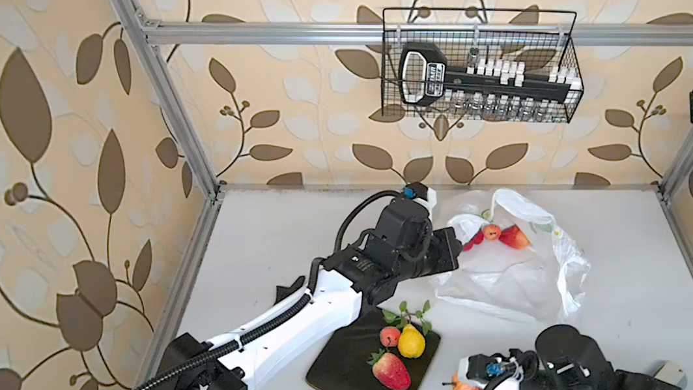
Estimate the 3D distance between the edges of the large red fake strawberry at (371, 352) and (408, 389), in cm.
9.4
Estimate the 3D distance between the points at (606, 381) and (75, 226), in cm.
83.8
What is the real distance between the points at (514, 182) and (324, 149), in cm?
49.3
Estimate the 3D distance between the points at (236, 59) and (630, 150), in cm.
93.7
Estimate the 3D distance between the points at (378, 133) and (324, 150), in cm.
14.9
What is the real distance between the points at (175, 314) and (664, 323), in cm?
103.6
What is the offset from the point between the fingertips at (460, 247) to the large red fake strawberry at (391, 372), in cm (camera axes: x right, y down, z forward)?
-12.0, 22.7, 4.3
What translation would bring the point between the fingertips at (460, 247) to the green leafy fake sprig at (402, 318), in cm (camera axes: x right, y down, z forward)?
-10.3, 14.6, 13.9
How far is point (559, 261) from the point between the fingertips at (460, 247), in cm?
16.3
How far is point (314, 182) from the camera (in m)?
1.26
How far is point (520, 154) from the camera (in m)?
1.19
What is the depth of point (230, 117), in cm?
111.3
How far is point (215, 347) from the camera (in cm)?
46.6
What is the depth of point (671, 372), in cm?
88.1
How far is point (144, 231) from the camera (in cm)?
99.3
